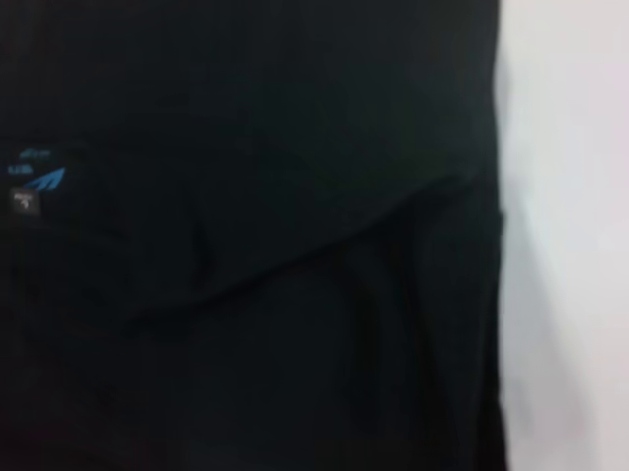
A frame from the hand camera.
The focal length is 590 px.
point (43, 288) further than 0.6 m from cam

no

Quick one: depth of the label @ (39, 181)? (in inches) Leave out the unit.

13.2

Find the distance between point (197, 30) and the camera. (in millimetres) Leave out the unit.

350

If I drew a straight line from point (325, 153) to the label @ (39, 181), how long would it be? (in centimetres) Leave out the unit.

16.4

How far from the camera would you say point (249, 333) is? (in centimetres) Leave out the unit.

27.1

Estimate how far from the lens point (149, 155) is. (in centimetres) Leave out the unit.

32.2

